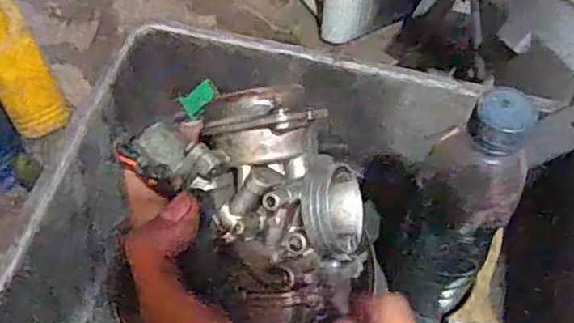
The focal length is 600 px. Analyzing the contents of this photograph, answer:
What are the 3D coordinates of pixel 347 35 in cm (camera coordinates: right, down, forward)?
(10.8, -23.3, 115.1)

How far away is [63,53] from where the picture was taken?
1135 mm

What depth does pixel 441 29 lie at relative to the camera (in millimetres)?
1128

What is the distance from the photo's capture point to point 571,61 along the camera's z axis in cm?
63.1

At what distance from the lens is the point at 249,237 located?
275mm

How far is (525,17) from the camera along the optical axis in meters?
0.649

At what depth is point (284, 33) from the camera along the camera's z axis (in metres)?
1.170

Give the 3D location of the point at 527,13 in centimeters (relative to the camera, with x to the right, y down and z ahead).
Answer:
(24.5, -15.1, 64.8)

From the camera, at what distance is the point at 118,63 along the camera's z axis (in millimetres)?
471

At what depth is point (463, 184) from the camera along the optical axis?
0.358 metres

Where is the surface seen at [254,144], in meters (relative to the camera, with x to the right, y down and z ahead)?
(-0.015, -0.007, 0.268)

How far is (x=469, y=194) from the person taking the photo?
0.357 m
